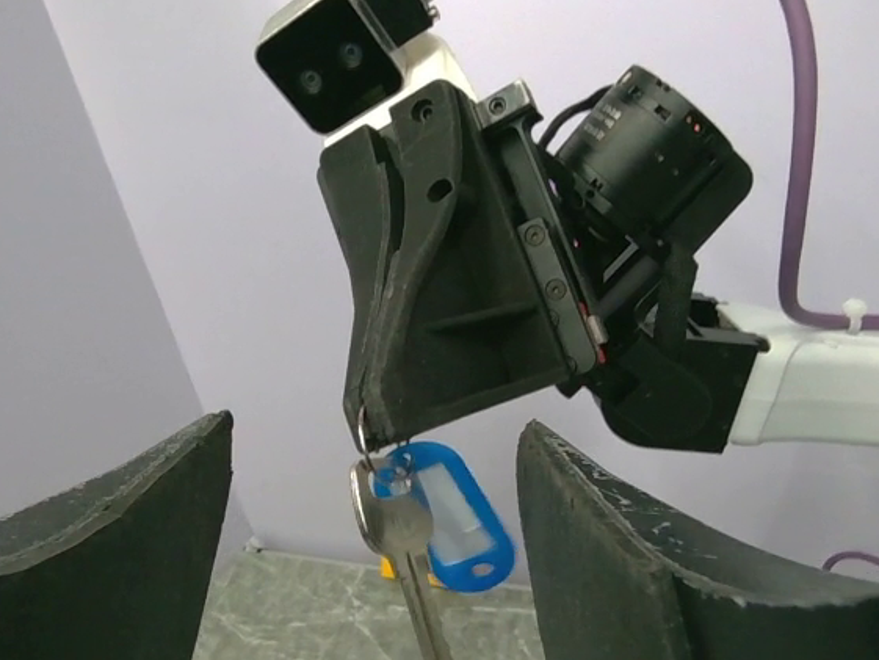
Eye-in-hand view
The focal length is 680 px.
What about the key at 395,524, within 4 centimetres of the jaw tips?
yep
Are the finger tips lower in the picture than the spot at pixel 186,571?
nope
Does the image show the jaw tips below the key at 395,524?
nope
